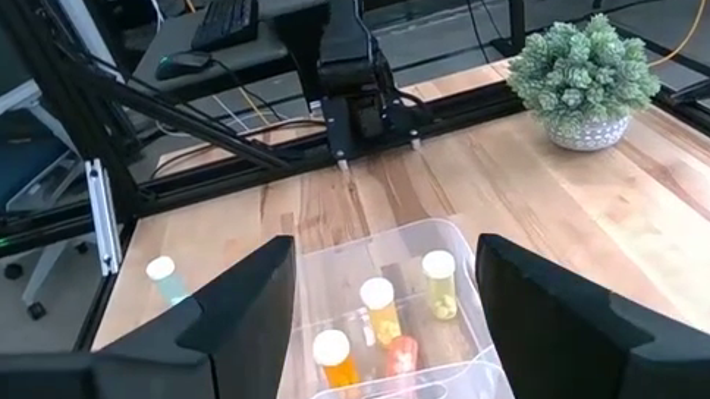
You're looking through the wrist camera. How would you move to aim straight at the bottle @ column 436, row 260 (meters)? Number only. Use signs: + is left and down.
(-0.063, 0.152)
would 0.1 metres of forward travel leave the gripper short of the bottle @ column 436, row 260
Answer yes or no.
Yes.
In the gripper's own coordinates, how far up or down is the white cap @ column 377, row 295 from its approach axis (meters)? Number only. Use signs: + is down.
0.169
how far do I still have to push forward to be even with the white cap @ column 377, row 295
[meters] Number only.
0.223
